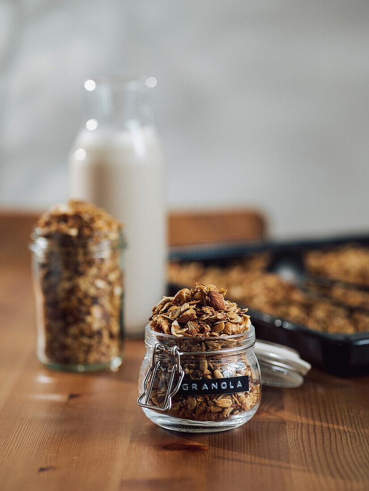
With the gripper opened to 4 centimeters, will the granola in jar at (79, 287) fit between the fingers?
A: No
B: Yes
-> A
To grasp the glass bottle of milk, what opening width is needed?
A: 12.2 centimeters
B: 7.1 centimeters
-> B
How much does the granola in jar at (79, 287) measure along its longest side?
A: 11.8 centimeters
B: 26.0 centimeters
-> A
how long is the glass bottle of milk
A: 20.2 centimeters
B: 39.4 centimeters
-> A
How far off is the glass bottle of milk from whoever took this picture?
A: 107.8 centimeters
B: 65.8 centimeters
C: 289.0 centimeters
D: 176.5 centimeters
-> B
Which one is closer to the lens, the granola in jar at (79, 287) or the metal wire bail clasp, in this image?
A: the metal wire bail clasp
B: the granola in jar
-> A
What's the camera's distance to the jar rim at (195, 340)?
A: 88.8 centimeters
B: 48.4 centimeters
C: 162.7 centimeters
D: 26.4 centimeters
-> B
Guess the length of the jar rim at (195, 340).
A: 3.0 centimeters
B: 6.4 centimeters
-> B
